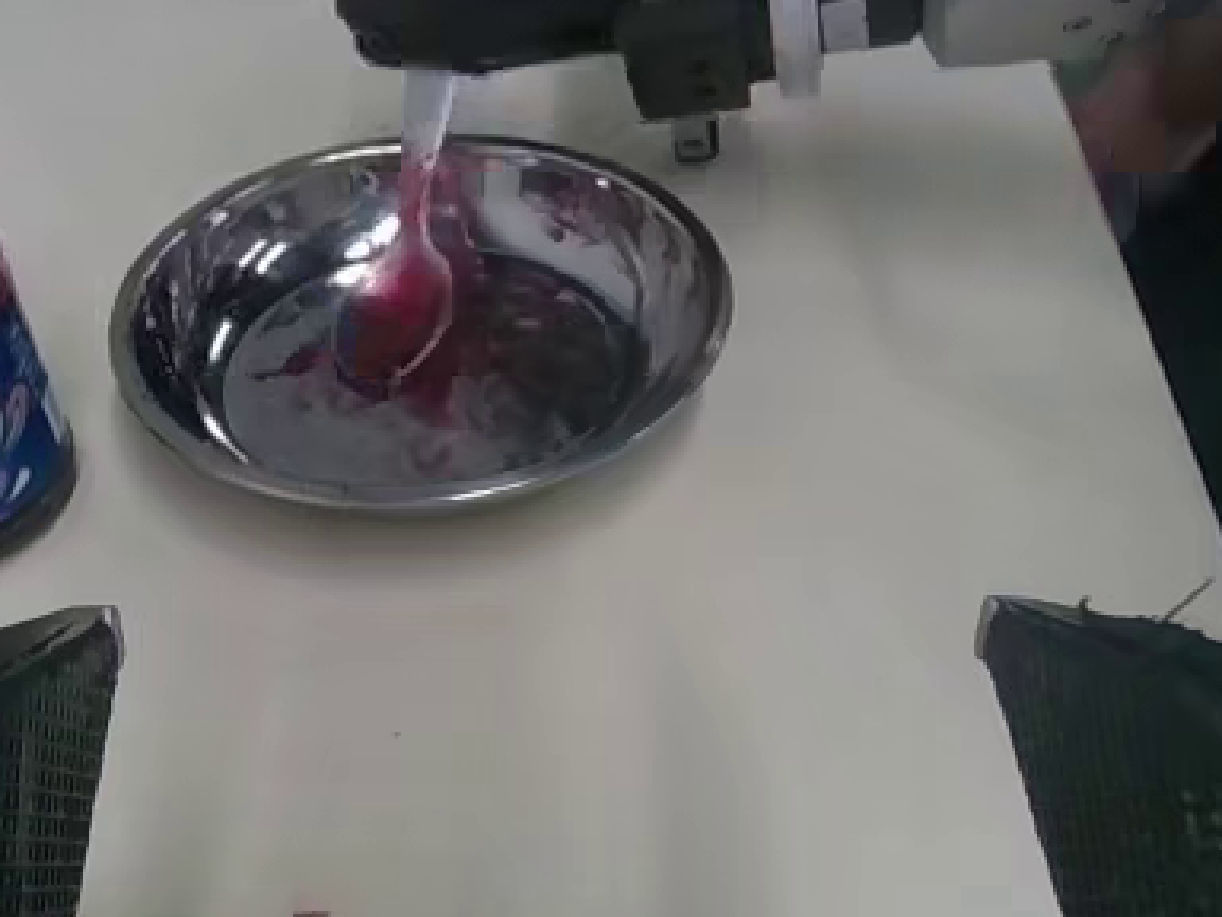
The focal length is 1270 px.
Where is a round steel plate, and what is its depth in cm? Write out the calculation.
Location: (660, 272)
Edge pixels: (112, 324), (727, 324)
Apparent size = 727 − 112 = 615 px
Physical size ≈ 13.6 cm
Distance from the camera = focal length × physical size ÷ apparent size = 1270 × 13.6 ÷ 615 = 28.1 cm
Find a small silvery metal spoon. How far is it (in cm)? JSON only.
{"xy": [399, 291], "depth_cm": 31.4}
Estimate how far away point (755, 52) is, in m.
0.290
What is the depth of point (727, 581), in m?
0.251
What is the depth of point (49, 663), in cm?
8.8
